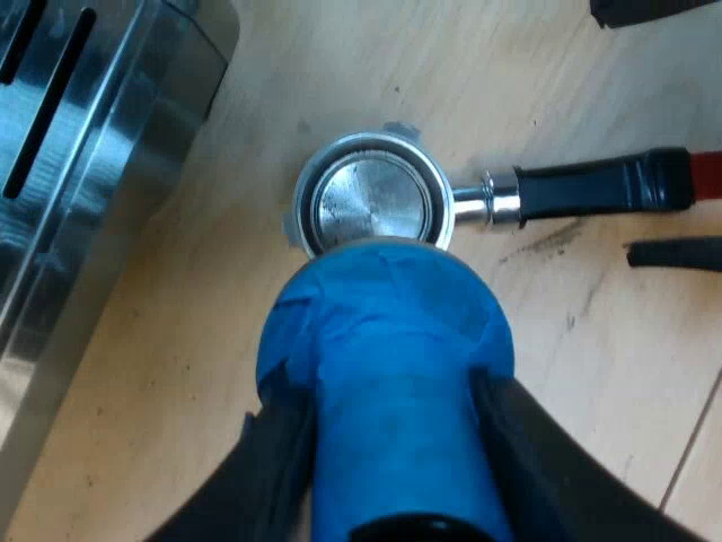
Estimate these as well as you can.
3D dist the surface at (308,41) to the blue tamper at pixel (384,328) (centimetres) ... 20.6
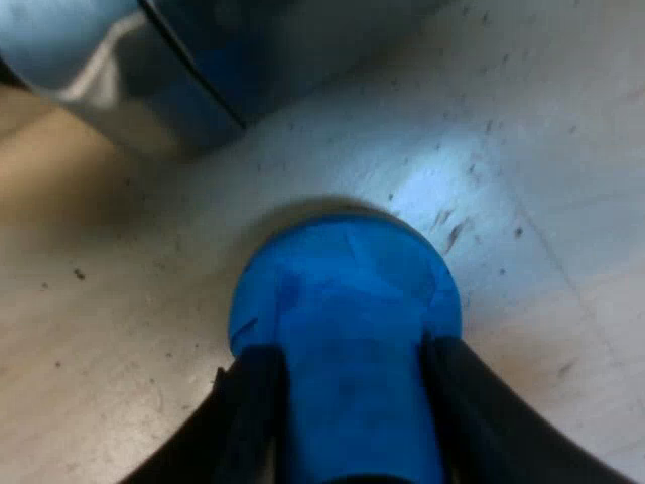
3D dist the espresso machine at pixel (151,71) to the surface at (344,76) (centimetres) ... 6.2
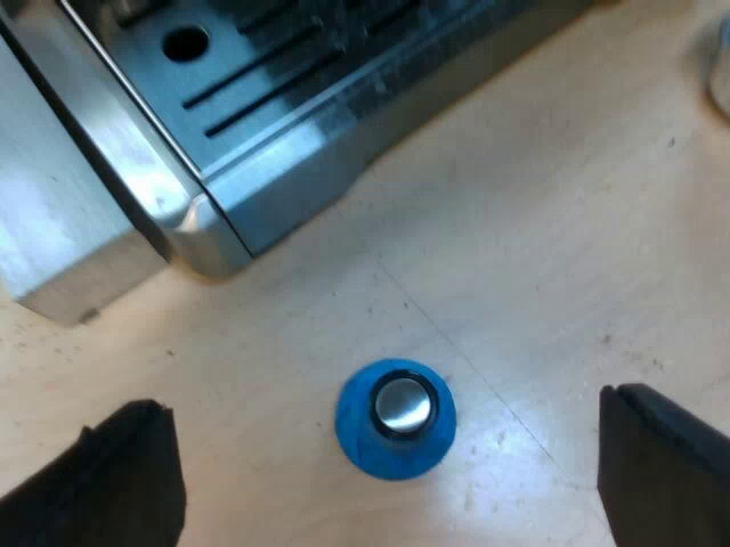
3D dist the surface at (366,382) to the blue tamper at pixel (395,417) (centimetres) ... 5.2
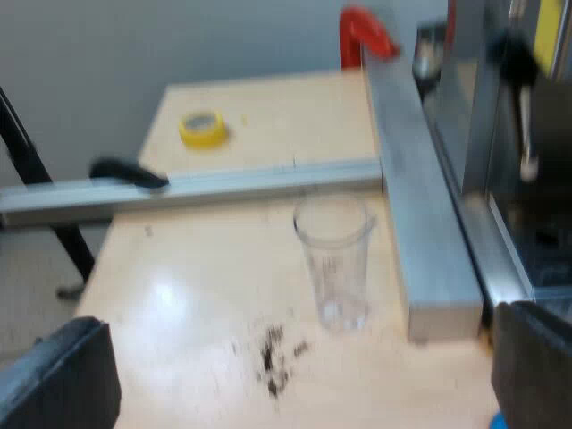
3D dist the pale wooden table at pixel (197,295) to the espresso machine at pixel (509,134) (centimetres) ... 28.6
